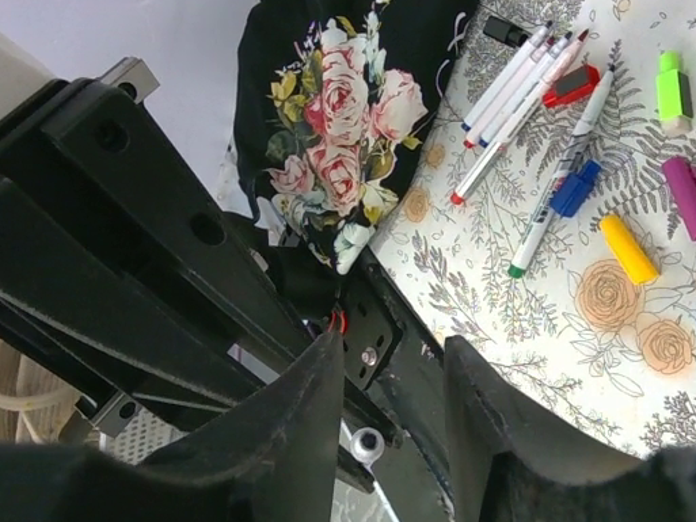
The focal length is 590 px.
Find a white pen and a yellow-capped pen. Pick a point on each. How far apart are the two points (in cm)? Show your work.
White pen: at (540, 35), depth ≈ 35.7 cm
Yellow-capped pen: at (636, 263), depth ≈ 30.0 cm
Gap in the image plane ≈ 14.4 cm
Depth gap = 35.7 - 30.0 = 5.7 cm
Straight-line distance = √(gap in the image plane² + depth gap²) = √(14.4² + 5.7²) = 15.5 cm
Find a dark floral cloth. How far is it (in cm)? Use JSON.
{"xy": [360, 15], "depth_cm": 46.1}
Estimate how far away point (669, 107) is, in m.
0.29
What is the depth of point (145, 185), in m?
0.15
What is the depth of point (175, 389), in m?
0.17
